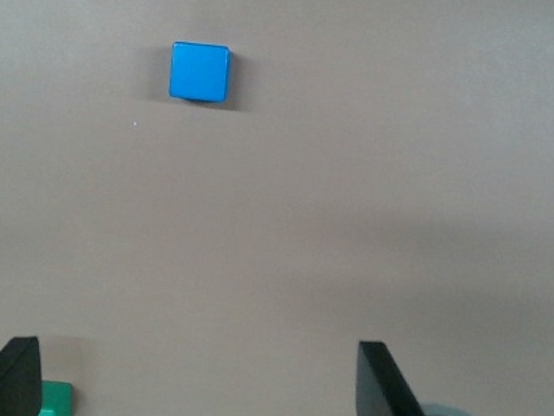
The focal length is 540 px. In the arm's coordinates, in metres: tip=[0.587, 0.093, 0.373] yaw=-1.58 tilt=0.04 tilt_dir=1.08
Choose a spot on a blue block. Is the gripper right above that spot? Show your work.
Blue block: at (201, 66)
Spot straight below the gripper: (238, 179)
Error right in the picture ≈ -0.030 m
Error up in the picture ≈ 0.110 m
Picture right, in the arm's axes = (cos(yaw), sin(yaw)) = (cos(-1.58), sin(-1.58)) = (-0.009, -1.000)
Picture up, in the arm's axes = (-sin(yaw), cos(yaw)) = (1.000, -0.009)
Move = error right × picture right + error up × picture up = -0.030 × (-0.009, -1.000) + 0.110 × (1.000, -0.009) = (0.110, 0.029) m
Target = tip + move = (0.587, 0.093) + (0.110, 0.029) = (0.697, 0.122) m
Length of the move = √(0.110² + 0.029²) = 0.114 m
Lined up (within 0.02 m)? 0.114 ≥ 0.02, so no
